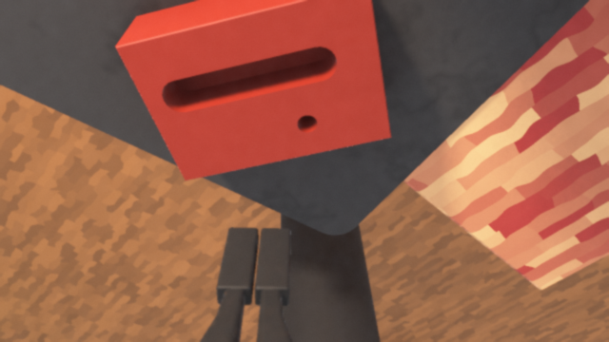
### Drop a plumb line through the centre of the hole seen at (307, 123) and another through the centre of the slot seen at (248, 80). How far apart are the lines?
1.3 inches.

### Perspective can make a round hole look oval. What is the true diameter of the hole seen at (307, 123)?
0.4 inches.

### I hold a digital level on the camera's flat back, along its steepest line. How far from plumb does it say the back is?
52 degrees.

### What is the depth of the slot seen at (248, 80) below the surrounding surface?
0.8 inches.

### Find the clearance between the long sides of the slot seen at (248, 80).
0.6 inches.

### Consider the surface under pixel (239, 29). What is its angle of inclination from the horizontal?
0 degrees.

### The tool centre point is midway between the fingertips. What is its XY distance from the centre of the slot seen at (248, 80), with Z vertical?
0.8 inches.

